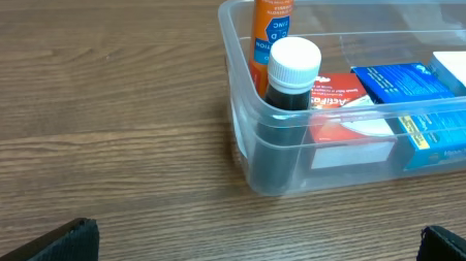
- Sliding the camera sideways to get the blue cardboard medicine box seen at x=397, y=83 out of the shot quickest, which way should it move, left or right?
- Left.
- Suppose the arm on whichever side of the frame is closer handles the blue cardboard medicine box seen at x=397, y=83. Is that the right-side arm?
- Yes.
